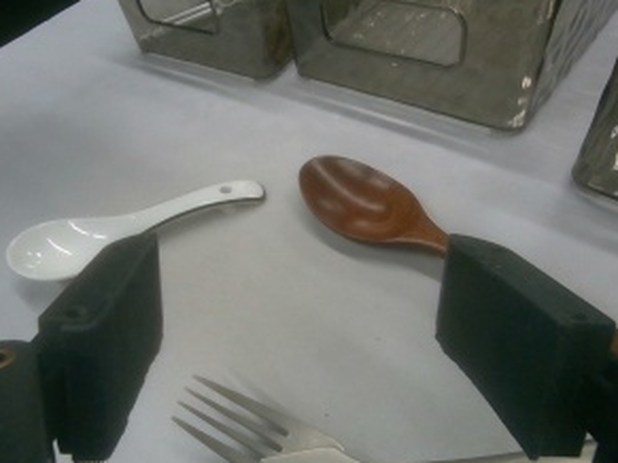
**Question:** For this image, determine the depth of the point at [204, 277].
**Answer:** 21.9 cm

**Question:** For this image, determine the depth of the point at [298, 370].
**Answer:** 18.3 cm

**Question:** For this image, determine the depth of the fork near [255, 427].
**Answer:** 17.0 cm

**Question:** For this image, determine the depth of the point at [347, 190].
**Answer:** 21.7 cm

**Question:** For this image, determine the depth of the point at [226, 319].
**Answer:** 20.2 cm

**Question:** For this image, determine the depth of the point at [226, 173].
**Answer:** 26.6 cm

